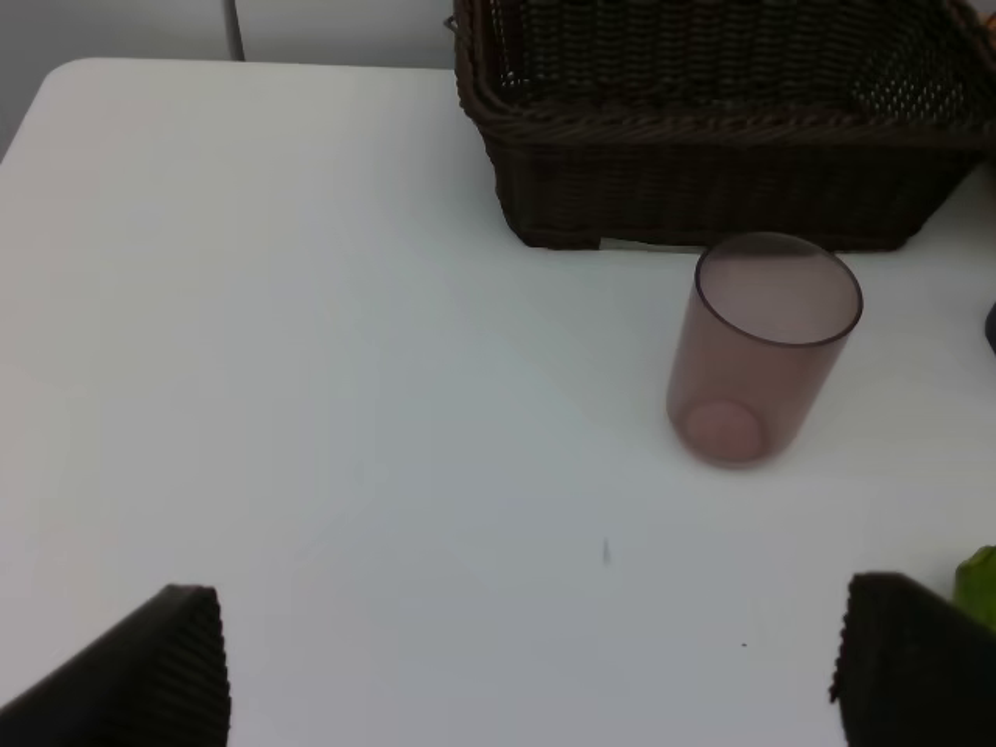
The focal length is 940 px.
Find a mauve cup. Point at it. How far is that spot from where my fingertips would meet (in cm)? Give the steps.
Where the fingertips would meet: at (532, 609), depth ≈ 12.4 cm
Mauve cup: at (775, 304), depth ≈ 42.2 cm
Ahead = object depth − fingertip depth = 42.2 − 12.4 = 29.8 cm
Right of the fingertips ≈ 11.7 cm
Down from the fingertips ≈ -6.4 cm
Straight-line distance = √(ahead² + right² + down²) = √(29.8² + 11.7² + (-6.4)²) = 32.6 cm
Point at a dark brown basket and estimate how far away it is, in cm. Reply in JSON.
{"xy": [638, 120], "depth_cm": 45.7}
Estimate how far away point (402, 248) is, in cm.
53.3
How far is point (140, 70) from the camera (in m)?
0.628
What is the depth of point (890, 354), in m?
0.500
